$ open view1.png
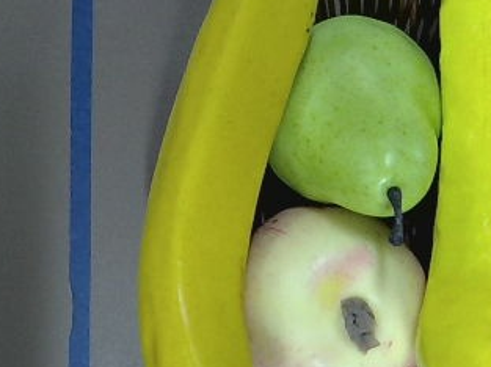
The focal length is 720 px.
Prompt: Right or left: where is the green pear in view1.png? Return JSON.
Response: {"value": "right"}

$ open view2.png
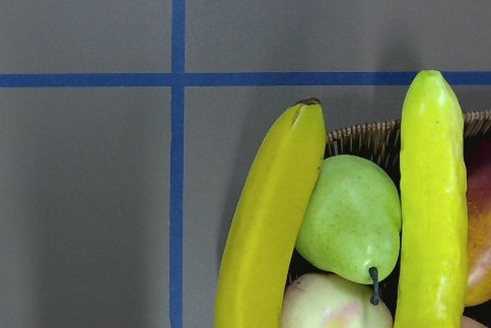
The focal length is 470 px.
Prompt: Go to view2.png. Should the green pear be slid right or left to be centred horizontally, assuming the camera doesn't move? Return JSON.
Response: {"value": "left"}

